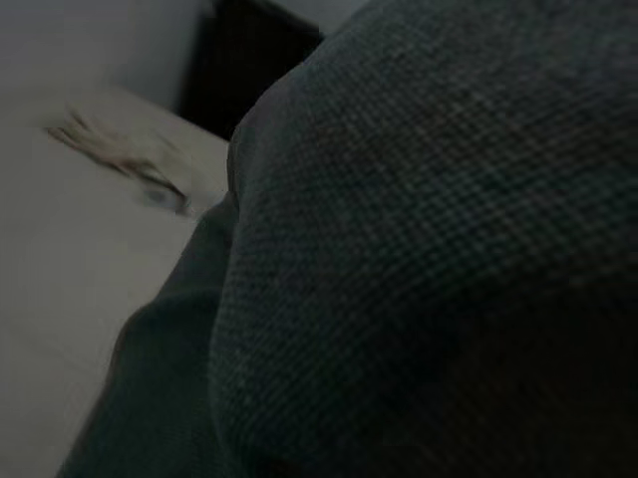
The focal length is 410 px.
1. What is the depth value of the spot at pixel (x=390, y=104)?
0.07 metres or so.
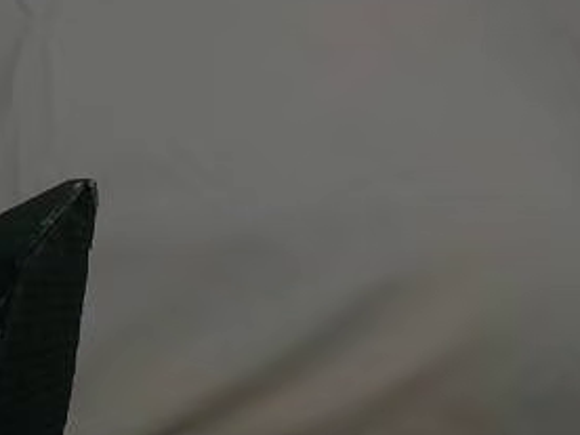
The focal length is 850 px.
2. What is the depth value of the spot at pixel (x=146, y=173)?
0.39 metres or so.
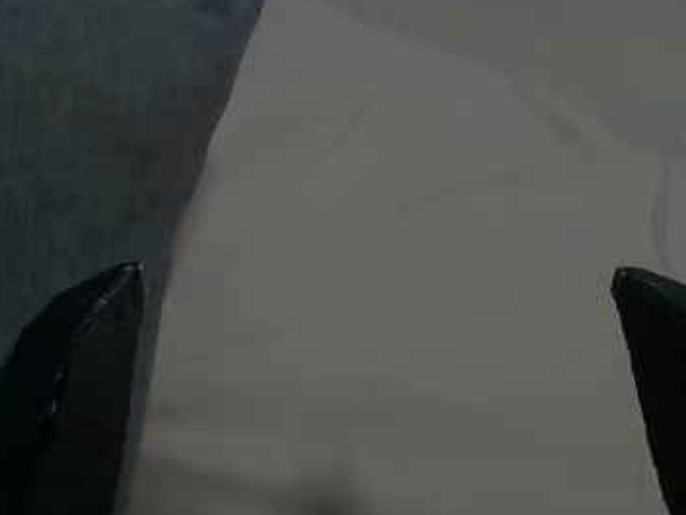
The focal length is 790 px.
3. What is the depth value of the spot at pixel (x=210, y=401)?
0.31 metres or so.
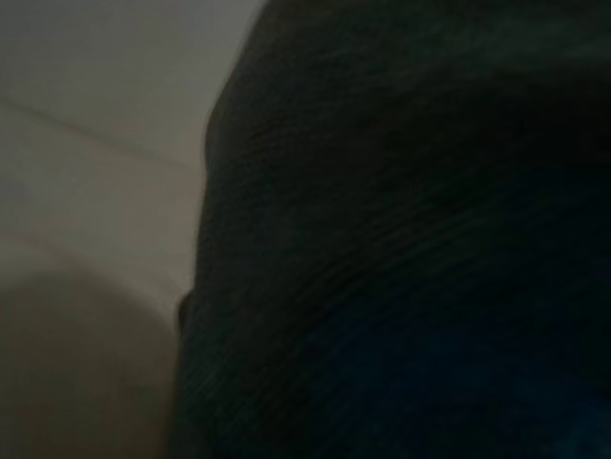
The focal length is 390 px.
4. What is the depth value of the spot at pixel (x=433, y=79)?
0.08 metres or so.
